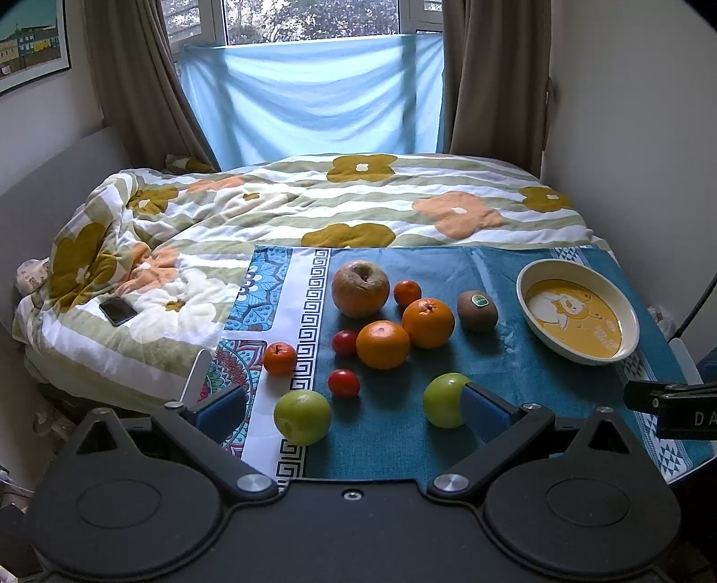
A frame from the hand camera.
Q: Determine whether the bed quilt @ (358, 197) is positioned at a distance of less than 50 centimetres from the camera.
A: Nope.
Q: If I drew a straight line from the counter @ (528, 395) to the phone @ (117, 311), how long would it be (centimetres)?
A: About 92.8 centimetres.
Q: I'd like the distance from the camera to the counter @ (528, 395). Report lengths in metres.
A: About 0.326 metres.
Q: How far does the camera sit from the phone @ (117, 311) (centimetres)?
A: About 73.7 centimetres.
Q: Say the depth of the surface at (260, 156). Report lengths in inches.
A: About 62.7 inches.
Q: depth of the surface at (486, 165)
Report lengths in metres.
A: About 1.245 metres.
